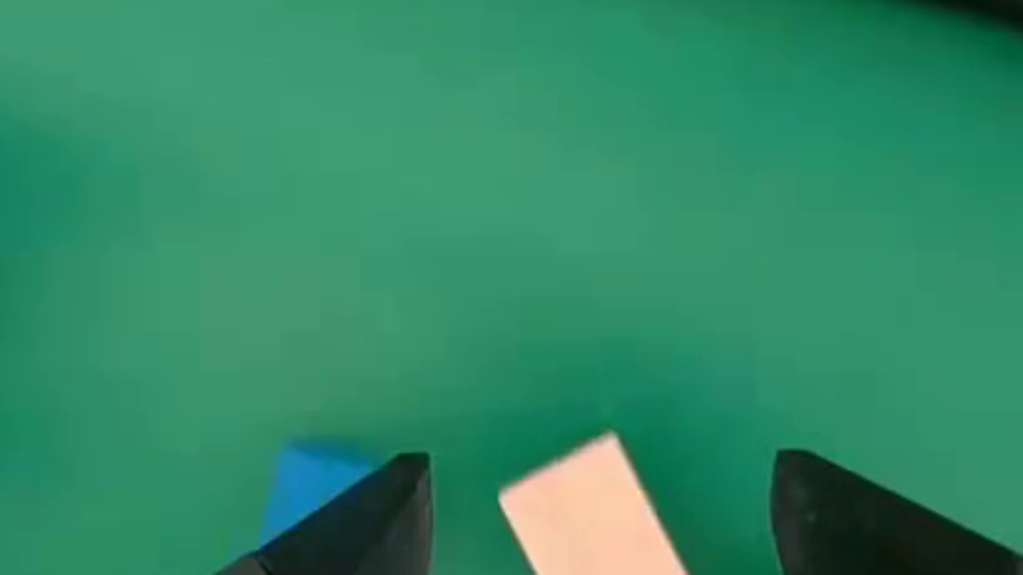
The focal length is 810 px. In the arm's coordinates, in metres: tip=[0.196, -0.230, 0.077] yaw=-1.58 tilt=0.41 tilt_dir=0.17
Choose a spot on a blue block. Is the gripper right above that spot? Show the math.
Blue block: pixel (322, 469)
Going straight down, the gripper lands at: (592, 444)
Gap right in the image: about -0.061 m
Gap up in the image: about -0.007 m
Image right, in the arm's axes = (cos(yaw), sin(yaw)) = (cos(-1.58), sin(-1.58)) = (-0.009, -1.000)
Image up, in the arm's axes = (-sin(yaw), cos(yaw)) = (1.000, -0.009)
Move = gap right * image right + gap up * image up = -0.061 * (-0.009, -1.000) + (-0.007) * (1.000, -0.009) = (-0.006, 0.061) m
New position = tip + move = (0.196, -0.230) + (-0.006, 0.061) = (0.190, -0.169) m
Distance to move = sqrt((-0.006)^2 + 0.061^2) = 0.061 m
Lined up (within 0.02 m)? 0.061 >= 0.02, so no
